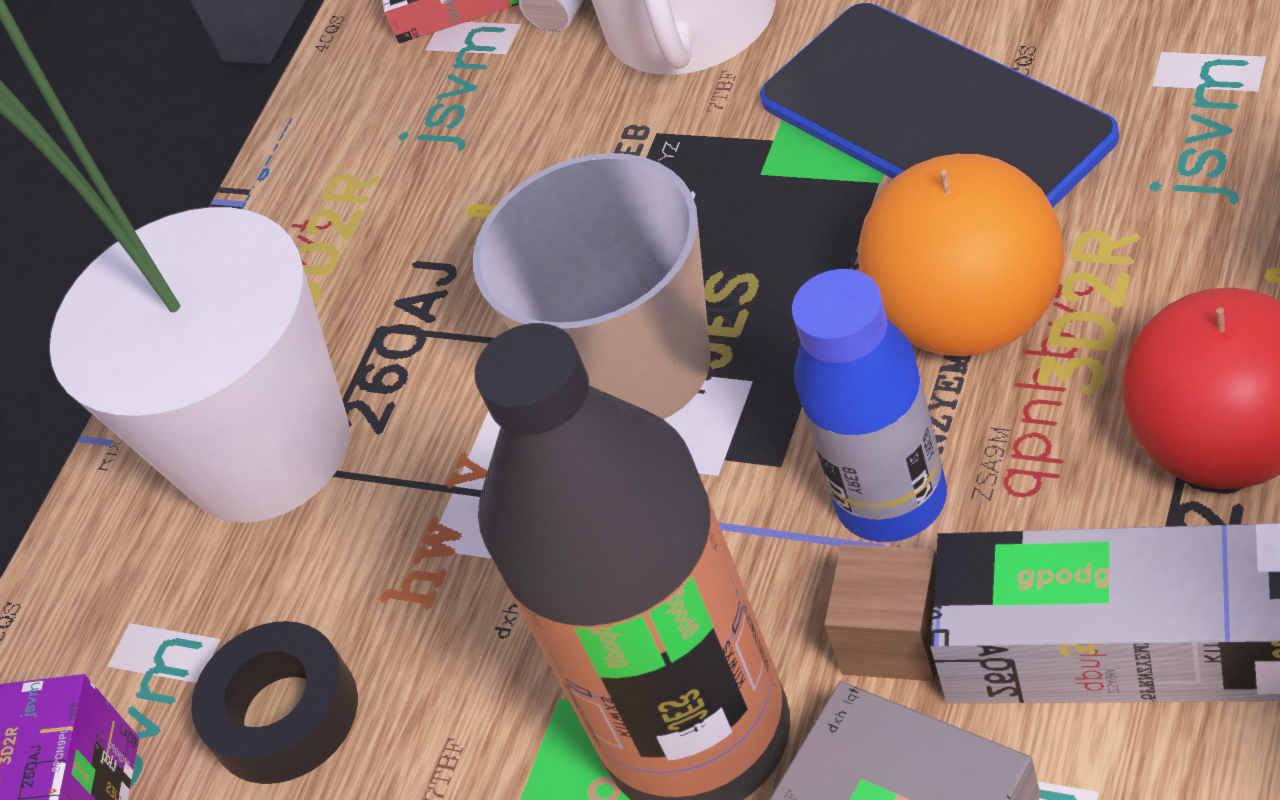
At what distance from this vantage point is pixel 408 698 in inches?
31.89

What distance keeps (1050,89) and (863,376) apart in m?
0.23

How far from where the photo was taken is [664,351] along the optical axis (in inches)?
32.48

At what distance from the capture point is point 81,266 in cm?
230.6

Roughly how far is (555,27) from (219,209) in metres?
0.22

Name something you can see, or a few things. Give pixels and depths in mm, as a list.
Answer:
- phone (932, 103): 918 mm
- bottle (625, 578): 640 mm

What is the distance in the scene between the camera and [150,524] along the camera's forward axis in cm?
89.5

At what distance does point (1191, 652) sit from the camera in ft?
2.31

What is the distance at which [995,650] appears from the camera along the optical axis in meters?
0.72

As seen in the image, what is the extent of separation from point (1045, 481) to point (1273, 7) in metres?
0.25

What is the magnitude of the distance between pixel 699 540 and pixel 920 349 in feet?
0.72

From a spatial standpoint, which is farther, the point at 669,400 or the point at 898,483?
the point at 669,400

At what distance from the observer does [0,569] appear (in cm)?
207.1

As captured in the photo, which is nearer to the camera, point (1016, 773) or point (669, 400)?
point (1016, 773)

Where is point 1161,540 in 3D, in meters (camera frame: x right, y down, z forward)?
(0.172, 0.046, 0.724)

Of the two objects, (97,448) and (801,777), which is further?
(97,448)

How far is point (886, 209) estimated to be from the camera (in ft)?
2.66

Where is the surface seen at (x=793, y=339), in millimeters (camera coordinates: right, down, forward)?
(61, -24, 869)
